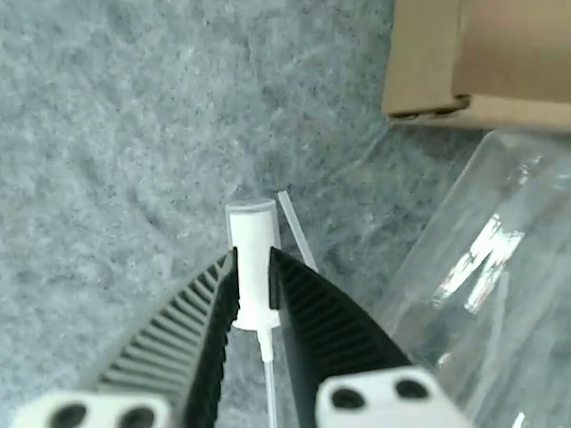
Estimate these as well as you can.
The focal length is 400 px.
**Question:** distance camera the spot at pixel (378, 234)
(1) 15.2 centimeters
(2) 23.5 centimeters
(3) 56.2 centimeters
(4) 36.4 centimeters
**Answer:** 1

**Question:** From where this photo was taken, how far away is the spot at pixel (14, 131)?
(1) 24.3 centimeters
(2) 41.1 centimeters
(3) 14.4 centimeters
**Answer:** 3

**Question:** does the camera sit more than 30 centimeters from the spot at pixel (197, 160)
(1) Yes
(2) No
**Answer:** 2

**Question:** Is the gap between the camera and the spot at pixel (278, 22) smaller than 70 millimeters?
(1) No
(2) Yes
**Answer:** 1

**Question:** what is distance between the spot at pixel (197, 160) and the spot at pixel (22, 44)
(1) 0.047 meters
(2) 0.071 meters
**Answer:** 2

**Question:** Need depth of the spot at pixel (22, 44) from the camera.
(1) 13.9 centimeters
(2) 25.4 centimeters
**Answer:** 1

